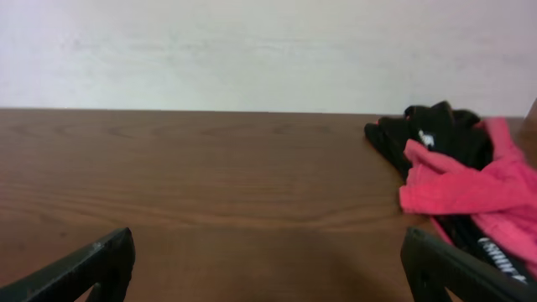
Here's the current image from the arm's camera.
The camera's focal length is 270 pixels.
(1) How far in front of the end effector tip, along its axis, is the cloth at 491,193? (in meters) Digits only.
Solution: 0.172
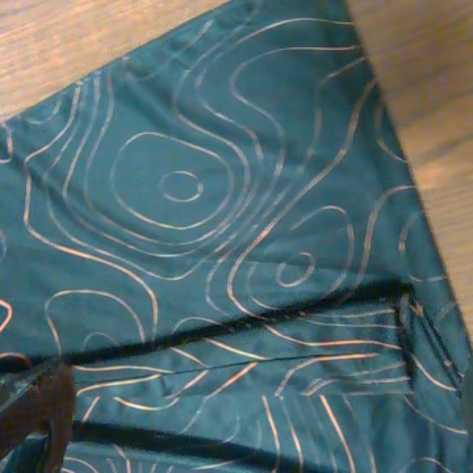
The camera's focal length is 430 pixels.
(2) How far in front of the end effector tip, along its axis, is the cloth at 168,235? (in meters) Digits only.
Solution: 0.188
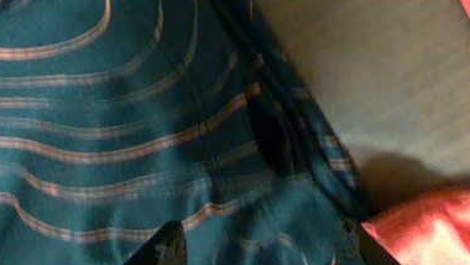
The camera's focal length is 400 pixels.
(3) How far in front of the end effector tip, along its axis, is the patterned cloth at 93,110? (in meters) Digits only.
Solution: 0.041
